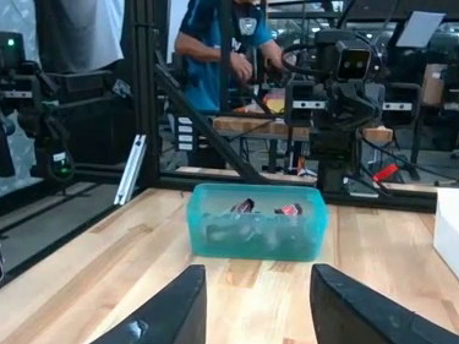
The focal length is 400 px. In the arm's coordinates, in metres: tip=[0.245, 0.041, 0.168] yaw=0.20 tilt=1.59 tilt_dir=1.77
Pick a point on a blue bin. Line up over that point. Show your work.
Blue bin: at (261, 234)
Going straight down, the gripper lands: below the picture
Offset right in the picture ≈ 0.030 m
Offset up in the picture ≈ 0.374 m
Picture right, in the arm's axes = (cos(yaw), sin(yaw)) = (cos(0.20), sin(0.20)) = (0.980, 0.199)
Picture up, in the arm's axes = (-sin(yaw), cos(yaw)) = (-0.199, 0.980)
Move = offset right × picture right + offset up × picture up = 0.030 × (0.980, 0.199) + 0.374 × (-0.199, 0.980) = (-0.045, 0.372) m
Target = tip + move = (0.245, 0.041) + (-0.045, 0.372) = (0.200, 0.413) m
Distance to move = √((-0.045)² + 0.372²) = 0.375 m
Lined up already (within 0.02 m)? 0.375 ≥ 0.02, so no
